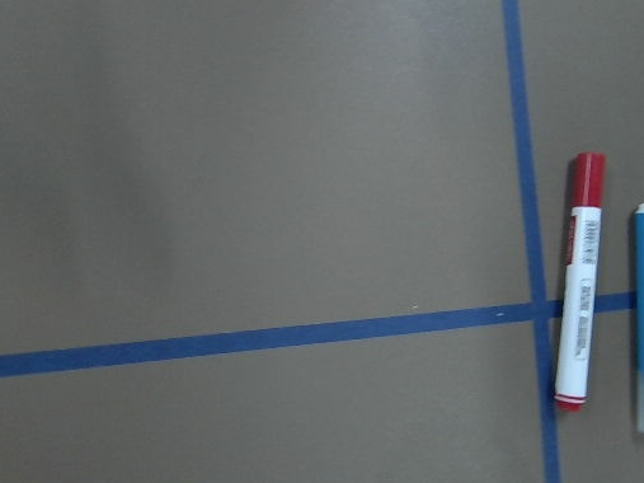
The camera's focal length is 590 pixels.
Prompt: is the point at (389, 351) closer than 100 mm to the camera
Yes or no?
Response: no

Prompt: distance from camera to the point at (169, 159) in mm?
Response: 291 mm

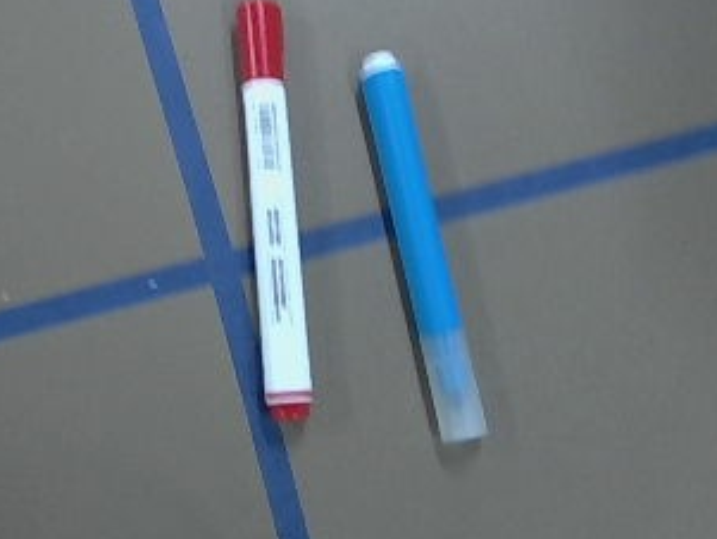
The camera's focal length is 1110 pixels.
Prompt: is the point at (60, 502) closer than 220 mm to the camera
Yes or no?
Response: no

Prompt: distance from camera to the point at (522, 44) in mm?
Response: 411 mm

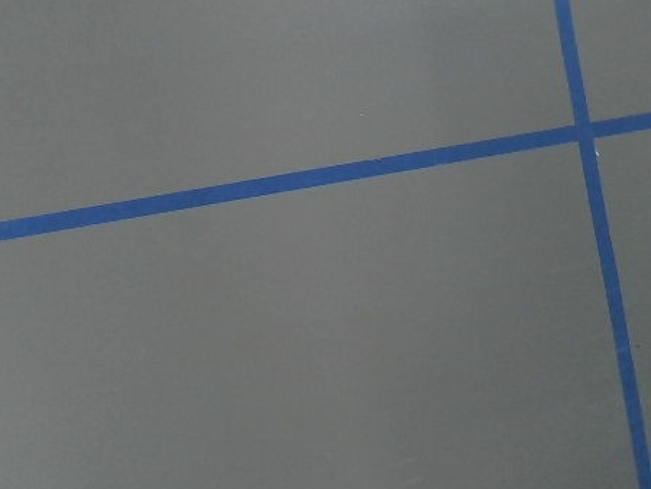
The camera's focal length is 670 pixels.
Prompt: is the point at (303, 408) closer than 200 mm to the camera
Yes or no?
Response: no

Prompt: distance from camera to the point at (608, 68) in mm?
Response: 433 mm

